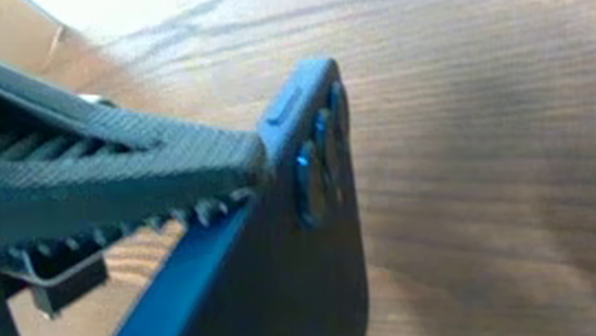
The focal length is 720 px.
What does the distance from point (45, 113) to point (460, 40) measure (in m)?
0.307

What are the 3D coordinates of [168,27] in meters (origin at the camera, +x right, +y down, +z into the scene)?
(-0.120, -0.129, 0.686)

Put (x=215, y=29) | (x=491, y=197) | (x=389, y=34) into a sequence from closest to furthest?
(x=491, y=197), (x=389, y=34), (x=215, y=29)

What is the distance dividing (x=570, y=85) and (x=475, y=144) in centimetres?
4.9

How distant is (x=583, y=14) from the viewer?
0.340 m

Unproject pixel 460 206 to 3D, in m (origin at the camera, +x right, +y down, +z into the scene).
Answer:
(0.074, 0.018, 0.327)

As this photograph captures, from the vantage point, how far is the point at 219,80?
1.829 ft

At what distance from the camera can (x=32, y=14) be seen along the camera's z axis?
897 mm

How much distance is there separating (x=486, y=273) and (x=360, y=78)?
173 mm

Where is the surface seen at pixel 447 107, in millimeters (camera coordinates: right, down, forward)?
(76, -30, 369)

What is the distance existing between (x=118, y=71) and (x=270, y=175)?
2.102 feet

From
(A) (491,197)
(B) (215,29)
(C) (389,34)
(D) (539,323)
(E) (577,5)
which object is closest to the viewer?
(D) (539,323)

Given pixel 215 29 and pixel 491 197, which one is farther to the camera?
pixel 215 29

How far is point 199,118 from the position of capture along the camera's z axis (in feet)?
1.802

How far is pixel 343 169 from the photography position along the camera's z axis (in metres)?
0.159

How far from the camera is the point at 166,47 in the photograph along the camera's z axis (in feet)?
2.180

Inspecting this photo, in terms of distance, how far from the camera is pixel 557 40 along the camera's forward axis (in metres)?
0.342

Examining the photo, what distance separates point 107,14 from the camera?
83.3 cm

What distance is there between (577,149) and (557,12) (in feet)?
0.278

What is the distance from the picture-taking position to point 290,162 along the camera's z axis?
12.0 cm

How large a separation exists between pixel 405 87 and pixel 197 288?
1.096 feet

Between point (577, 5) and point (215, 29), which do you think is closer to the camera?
point (577, 5)
